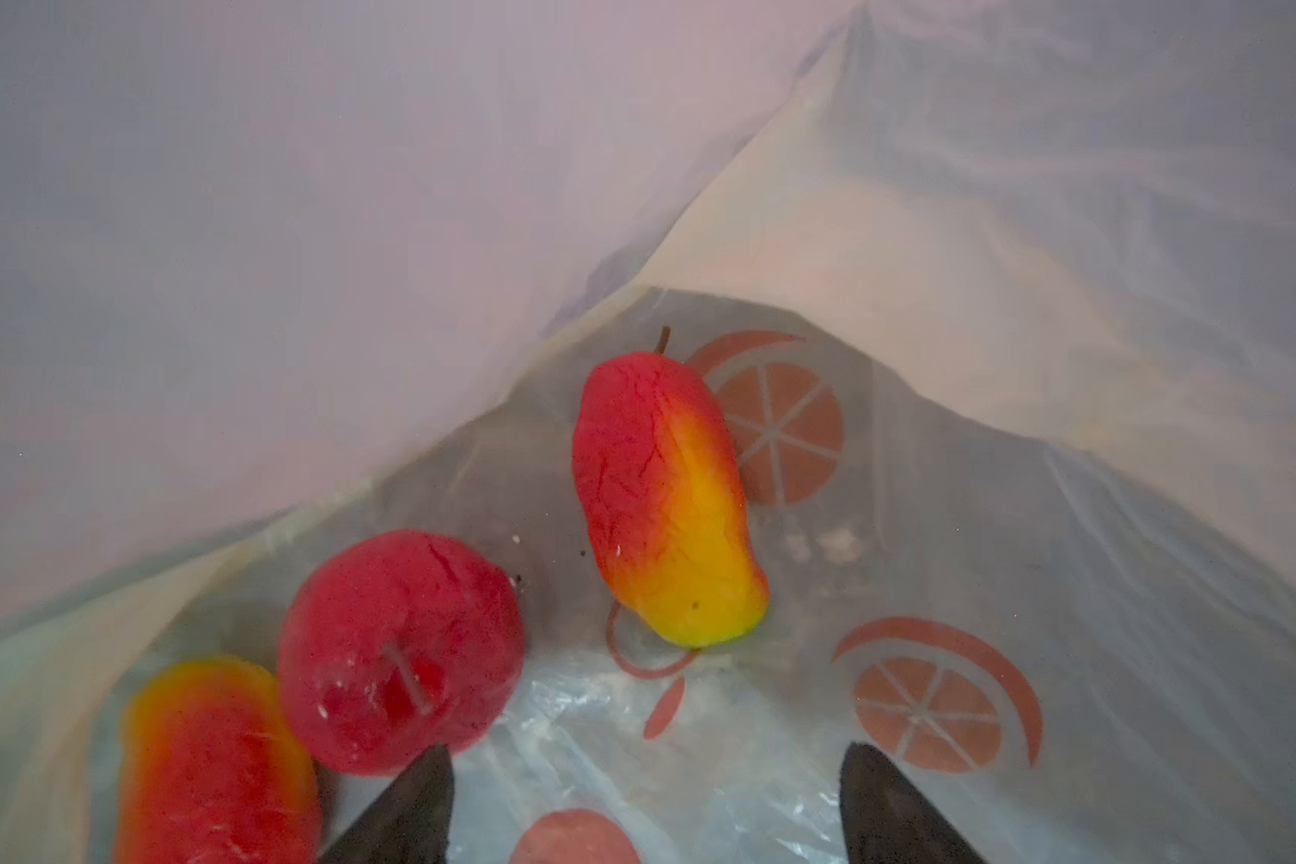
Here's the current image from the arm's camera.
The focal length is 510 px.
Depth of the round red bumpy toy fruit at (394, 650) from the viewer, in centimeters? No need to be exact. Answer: ~13cm
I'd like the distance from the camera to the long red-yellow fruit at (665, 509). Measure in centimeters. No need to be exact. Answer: ~14cm
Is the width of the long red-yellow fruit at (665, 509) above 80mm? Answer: No
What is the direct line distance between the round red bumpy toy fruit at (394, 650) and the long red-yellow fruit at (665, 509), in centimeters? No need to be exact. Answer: ~8cm
